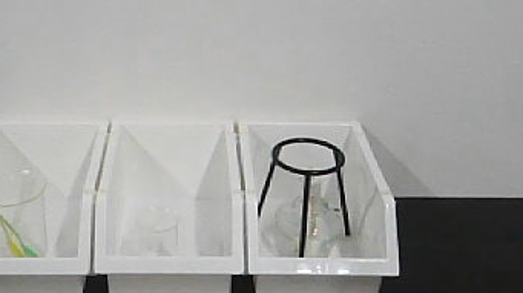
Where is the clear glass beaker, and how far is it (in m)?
(22, 192), 0.971 m
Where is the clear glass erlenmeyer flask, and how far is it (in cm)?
(310, 226), 87.0 cm
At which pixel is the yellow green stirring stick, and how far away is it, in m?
(17, 243), 0.867 m
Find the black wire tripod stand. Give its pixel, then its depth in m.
(278, 164), 0.955 m
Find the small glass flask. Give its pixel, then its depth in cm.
(157, 237), 89.7 cm
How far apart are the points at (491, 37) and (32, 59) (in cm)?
56.0
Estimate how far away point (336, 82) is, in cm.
93.2
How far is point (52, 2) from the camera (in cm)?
89.2
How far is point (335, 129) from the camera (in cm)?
94.2
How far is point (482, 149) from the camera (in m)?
0.984
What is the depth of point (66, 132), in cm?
95.0
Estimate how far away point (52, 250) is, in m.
0.892
